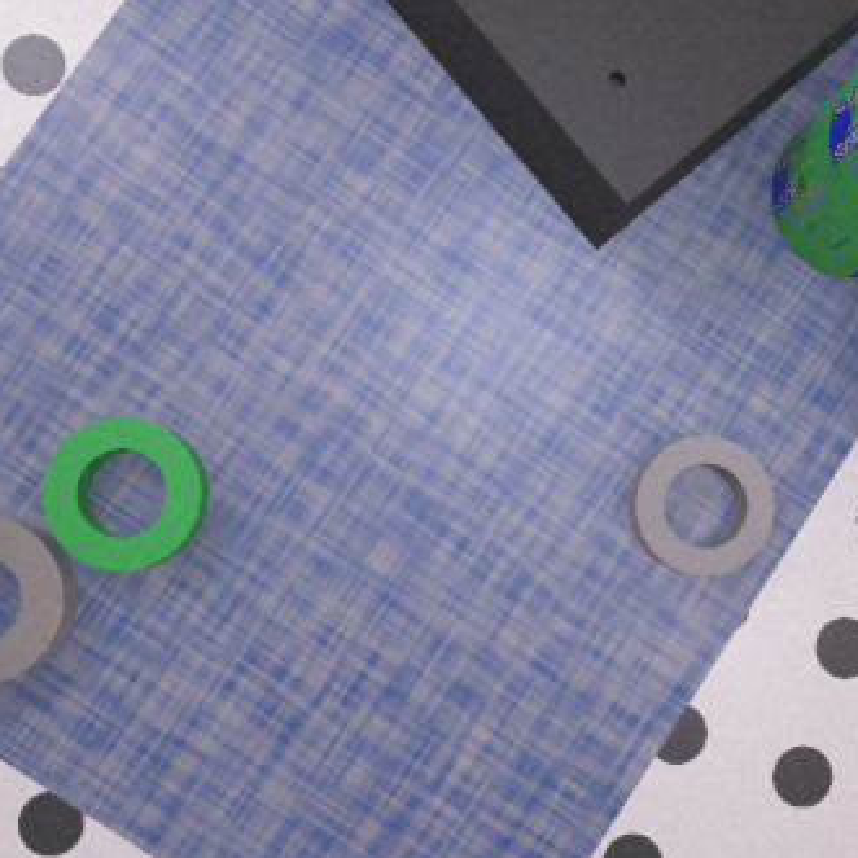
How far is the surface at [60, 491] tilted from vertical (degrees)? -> Roughly 90°
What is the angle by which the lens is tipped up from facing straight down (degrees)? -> Roughly 4°
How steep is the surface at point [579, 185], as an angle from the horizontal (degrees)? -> Roughly 90°
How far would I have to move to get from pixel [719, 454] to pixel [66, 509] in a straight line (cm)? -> Roughly 23.8 cm
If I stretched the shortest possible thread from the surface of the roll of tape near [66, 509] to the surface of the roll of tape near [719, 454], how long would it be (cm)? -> Roughly 15.9 cm
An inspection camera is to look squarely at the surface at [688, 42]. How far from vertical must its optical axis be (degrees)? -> Roughly 0°
